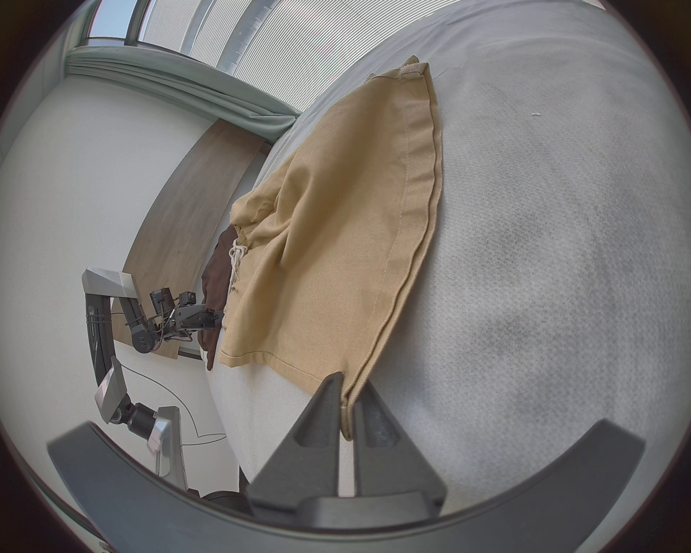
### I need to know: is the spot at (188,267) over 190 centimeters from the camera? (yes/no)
No.

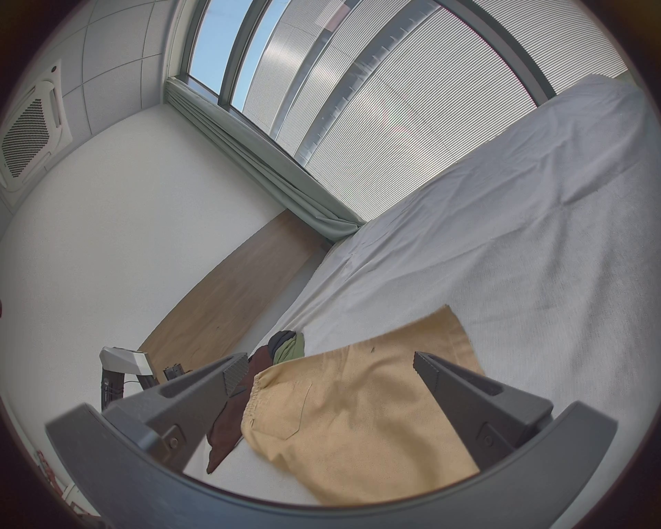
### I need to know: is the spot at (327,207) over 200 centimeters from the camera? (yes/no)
No.

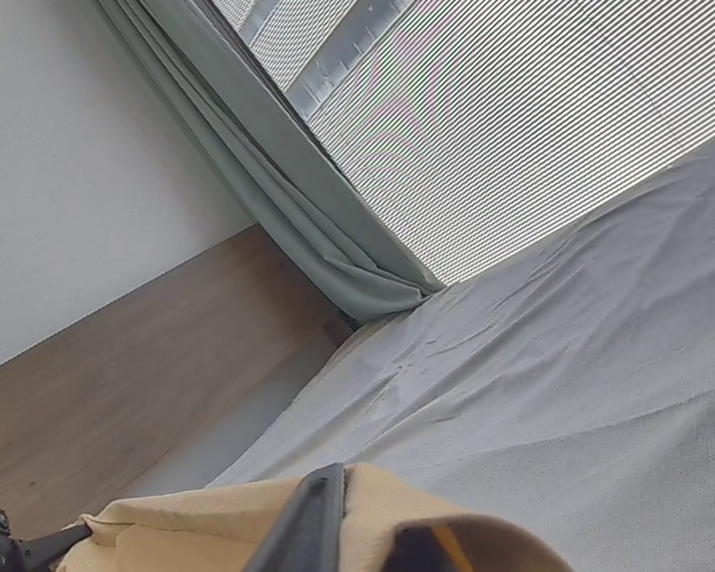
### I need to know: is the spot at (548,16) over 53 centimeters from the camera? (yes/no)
Yes.

